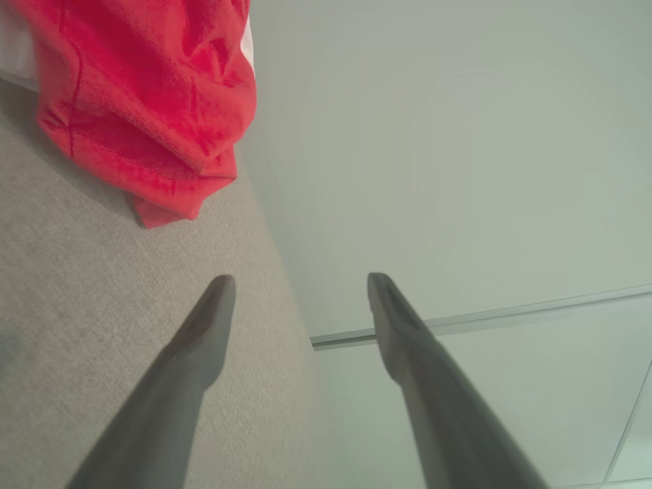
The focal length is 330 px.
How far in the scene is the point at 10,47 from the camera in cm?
11.3

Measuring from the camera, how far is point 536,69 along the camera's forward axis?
628 millimetres

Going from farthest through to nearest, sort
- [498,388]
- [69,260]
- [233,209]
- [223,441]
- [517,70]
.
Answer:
[498,388], [517,70], [233,209], [223,441], [69,260]

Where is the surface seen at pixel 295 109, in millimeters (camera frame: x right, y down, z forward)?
(-61, -270, 675)

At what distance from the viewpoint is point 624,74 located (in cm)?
61.8

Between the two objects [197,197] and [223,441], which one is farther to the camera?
[223,441]

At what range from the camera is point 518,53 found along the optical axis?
61.9cm

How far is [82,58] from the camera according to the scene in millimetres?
115

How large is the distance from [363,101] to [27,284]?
2.131ft

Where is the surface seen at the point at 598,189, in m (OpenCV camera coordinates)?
(0.575, -0.117, 0.723)

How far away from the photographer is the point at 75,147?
0.437 feet

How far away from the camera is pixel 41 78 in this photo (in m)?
0.11

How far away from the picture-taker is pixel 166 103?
0.15 m

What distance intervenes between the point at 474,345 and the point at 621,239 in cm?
42.9

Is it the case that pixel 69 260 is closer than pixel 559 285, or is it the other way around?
pixel 69 260

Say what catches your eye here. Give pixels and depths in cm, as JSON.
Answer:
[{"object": "crumpled red-and-white garment", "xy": [144, 102], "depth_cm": 14.3}]

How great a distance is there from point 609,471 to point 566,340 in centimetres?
80.7

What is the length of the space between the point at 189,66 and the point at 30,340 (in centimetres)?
13.8
